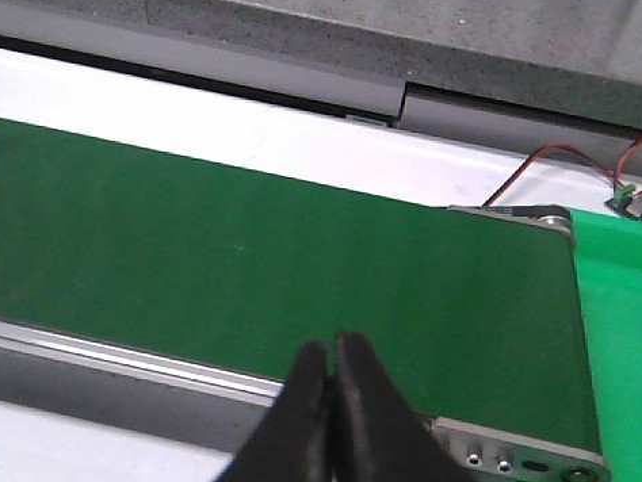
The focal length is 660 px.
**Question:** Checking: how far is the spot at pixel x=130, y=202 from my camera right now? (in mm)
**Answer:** 391 mm from the camera.

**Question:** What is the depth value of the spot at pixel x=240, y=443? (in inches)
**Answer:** It's 14.2 in away.

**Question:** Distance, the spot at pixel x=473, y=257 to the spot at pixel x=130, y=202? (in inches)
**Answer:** ~8.0 in

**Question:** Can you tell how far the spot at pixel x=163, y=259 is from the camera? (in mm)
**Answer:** The spot at pixel x=163, y=259 sits about 362 mm away.

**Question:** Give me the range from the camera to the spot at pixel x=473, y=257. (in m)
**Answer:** Looks like 0.383 m.

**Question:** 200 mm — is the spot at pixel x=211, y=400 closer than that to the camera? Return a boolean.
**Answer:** false

